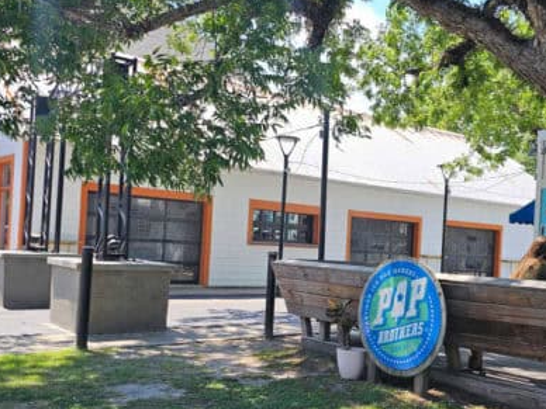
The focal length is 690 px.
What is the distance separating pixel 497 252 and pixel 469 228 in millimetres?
1678

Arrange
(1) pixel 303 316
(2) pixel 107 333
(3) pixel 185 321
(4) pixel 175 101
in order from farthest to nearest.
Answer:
(3) pixel 185 321 > (2) pixel 107 333 > (1) pixel 303 316 > (4) pixel 175 101

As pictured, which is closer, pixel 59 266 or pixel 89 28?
pixel 89 28

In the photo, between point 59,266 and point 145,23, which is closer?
point 145,23

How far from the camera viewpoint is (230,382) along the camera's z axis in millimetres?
6451

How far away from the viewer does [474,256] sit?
2400cm

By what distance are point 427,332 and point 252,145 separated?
2313 mm

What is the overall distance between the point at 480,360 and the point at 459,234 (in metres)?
18.1

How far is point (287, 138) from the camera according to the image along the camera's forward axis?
1301 cm

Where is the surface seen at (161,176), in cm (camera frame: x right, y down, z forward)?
(-100, -25, 643)

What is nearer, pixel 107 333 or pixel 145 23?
pixel 145 23

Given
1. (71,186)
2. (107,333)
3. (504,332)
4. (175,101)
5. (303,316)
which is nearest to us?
(504,332)

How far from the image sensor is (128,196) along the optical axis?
414 inches

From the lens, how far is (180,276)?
18.1 metres

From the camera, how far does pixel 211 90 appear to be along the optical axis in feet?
20.8

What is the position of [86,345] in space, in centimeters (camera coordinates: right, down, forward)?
(-215, 165, 821)

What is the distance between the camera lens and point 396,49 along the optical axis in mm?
13974

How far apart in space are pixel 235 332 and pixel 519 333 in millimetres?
5526

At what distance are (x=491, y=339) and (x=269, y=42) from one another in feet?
10.5

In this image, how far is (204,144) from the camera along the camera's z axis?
6360 mm

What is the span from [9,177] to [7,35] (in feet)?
38.0

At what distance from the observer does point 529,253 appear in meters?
6.59

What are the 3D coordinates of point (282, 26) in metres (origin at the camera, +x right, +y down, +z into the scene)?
(0.10, -1.60, 6.38)
